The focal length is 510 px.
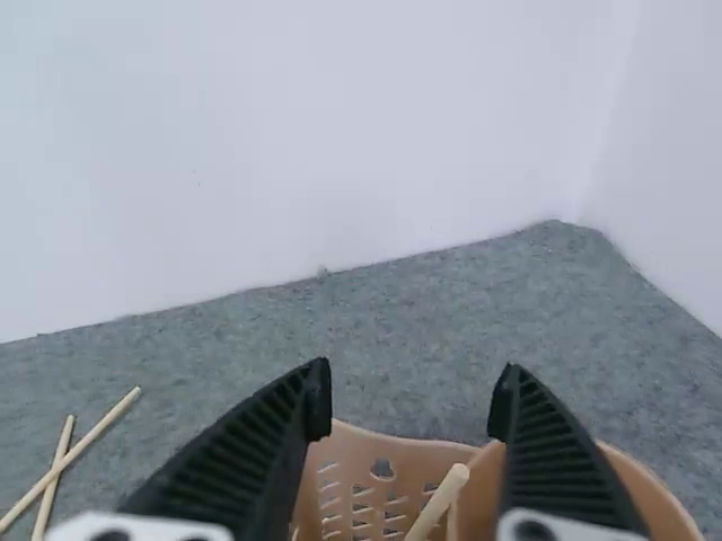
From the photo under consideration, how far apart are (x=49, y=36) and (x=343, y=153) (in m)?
0.229

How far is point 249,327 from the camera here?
447mm

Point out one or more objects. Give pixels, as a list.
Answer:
- basket [372, 458]

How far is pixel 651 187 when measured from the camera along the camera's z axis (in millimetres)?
521

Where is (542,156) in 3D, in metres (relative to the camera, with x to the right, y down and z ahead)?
(0.184, -0.126, 0.555)

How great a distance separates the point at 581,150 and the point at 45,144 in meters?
0.515

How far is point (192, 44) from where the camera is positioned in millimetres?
358

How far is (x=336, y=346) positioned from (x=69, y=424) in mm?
206

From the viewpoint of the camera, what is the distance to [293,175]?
1.483 ft

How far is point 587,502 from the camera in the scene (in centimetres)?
7.9

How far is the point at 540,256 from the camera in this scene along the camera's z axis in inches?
21.04

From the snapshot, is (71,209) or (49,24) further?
(71,209)

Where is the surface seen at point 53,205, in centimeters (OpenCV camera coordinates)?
(-24.4, -5.0, 39.1)

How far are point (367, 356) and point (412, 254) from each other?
5.70 inches

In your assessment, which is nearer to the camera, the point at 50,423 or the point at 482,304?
the point at 50,423

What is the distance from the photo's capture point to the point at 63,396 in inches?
15.36

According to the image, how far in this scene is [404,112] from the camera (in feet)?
1.495

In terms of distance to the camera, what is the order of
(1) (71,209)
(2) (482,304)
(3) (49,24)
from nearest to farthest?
(3) (49,24) → (1) (71,209) → (2) (482,304)
